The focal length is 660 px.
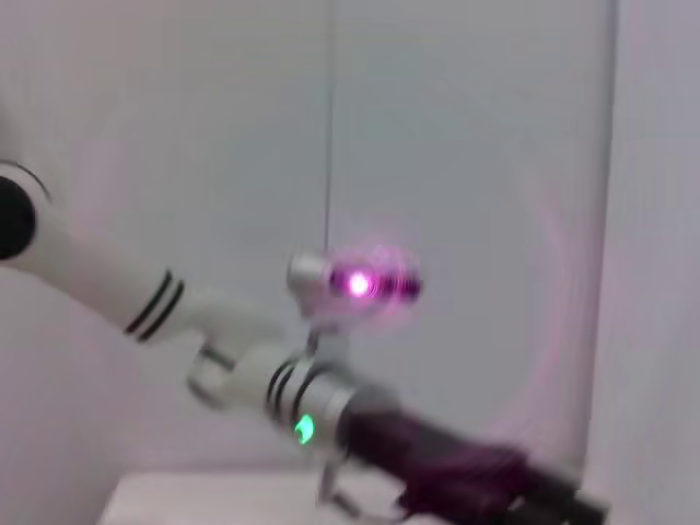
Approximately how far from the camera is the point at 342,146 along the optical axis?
76.4 centimetres

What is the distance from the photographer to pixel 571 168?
829 millimetres

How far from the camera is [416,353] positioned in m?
0.83

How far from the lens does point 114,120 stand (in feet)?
2.33

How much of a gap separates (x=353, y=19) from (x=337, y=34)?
2.5 centimetres

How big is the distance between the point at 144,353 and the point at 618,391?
1.884ft

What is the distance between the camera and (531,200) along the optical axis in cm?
82.6

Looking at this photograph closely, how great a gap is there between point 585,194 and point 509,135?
13.1 cm

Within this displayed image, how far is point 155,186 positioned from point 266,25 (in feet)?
0.70

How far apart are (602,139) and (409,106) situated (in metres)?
0.25

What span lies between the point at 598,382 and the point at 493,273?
0.665ft

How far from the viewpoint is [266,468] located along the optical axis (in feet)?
2.64

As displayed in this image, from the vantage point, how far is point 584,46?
804 millimetres

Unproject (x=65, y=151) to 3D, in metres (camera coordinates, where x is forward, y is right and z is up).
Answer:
(0.705, -0.308, 0.119)

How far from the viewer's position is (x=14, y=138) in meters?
0.69

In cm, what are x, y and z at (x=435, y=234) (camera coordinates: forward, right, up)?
(81.1, 9.6, 3.6)

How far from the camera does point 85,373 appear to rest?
0.74 m

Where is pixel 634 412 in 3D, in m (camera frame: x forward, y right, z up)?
(0.808, 0.335, -0.180)
